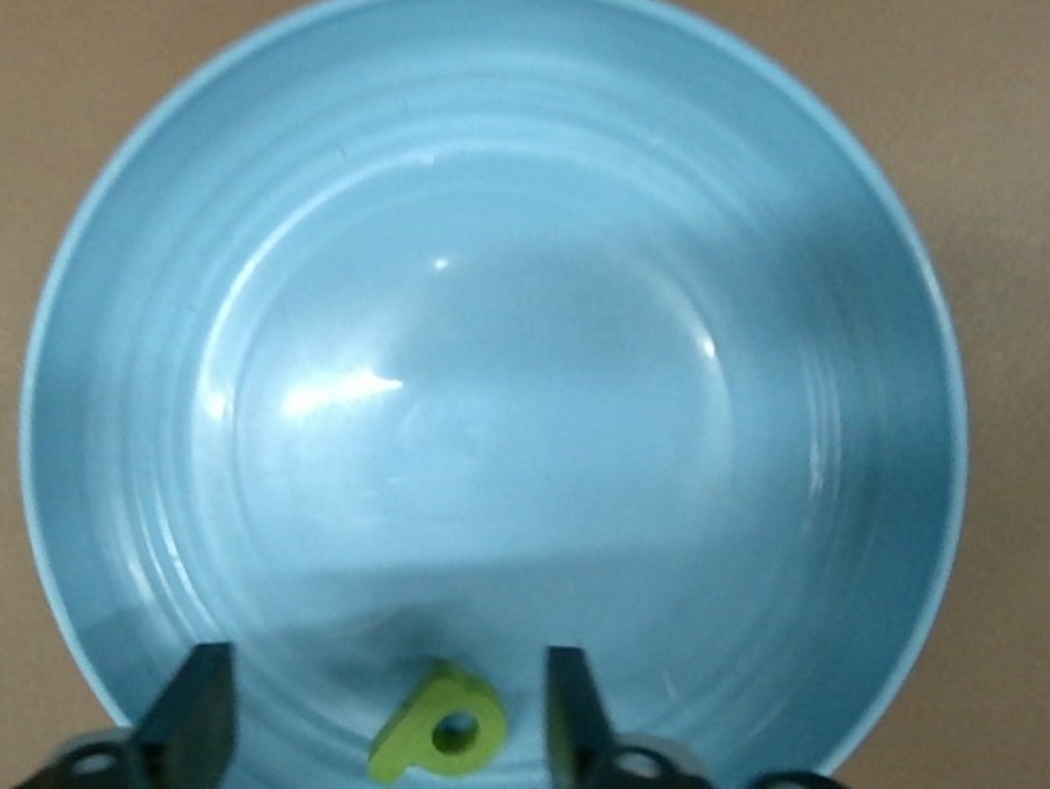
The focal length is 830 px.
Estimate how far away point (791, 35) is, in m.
0.189
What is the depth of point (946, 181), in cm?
18.9
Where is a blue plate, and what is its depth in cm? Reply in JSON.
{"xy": [489, 324], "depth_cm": 19.4}
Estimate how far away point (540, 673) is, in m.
0.199
